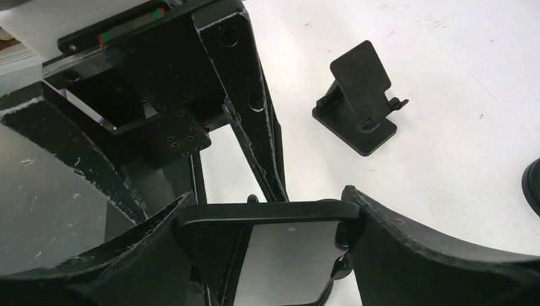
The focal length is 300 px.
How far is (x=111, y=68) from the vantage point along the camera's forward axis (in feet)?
0.480

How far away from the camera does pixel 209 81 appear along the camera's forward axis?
0.159 metres

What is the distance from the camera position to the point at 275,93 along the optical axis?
0.511 metres

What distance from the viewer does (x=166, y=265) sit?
0.300 feet

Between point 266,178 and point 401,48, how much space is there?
48.4 cm

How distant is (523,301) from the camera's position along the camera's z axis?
0.173ft

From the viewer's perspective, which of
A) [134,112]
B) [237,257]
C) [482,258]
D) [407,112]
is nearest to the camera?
[482,258]

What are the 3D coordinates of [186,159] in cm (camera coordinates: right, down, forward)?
(-12.7, 1.0, 46.2)

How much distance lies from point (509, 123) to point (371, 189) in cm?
22.4

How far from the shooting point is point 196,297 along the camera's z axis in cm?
34.1

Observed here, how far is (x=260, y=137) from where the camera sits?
149 millimetres

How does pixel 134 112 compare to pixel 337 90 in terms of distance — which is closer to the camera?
pixel 134 112

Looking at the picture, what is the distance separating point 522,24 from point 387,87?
0.356m

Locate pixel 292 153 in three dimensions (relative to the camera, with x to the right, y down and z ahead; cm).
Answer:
(3.4, 0.0, 43.6)

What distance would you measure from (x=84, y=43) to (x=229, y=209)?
3.92 inches

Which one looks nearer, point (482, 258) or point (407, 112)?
point (482, 258)

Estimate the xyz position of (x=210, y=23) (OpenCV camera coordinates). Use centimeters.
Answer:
(-2.3, -5.0, 11.8)

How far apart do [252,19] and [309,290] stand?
619mm

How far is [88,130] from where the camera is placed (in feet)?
0.463

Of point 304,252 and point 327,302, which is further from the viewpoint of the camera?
point 327,302

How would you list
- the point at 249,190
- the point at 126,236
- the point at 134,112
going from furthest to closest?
the point at 249,190, the point at 134,112, the point at 126,236

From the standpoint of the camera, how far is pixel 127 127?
16.8cm

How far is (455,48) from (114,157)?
56.6 cm
